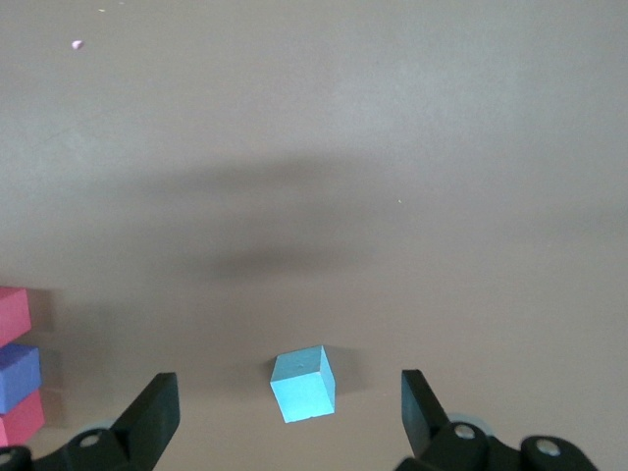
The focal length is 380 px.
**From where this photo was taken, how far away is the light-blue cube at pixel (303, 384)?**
0.436 m

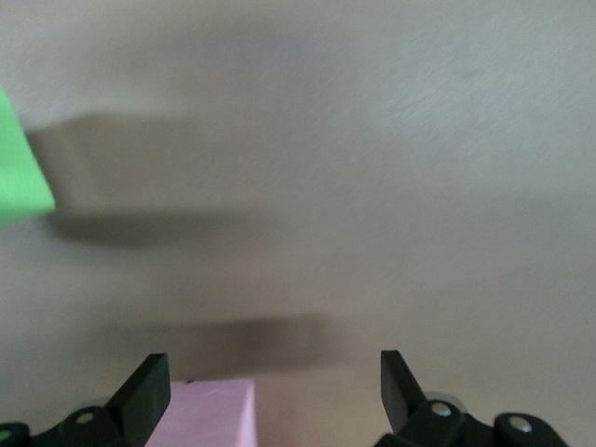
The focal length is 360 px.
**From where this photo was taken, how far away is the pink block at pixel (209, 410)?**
0.191 m

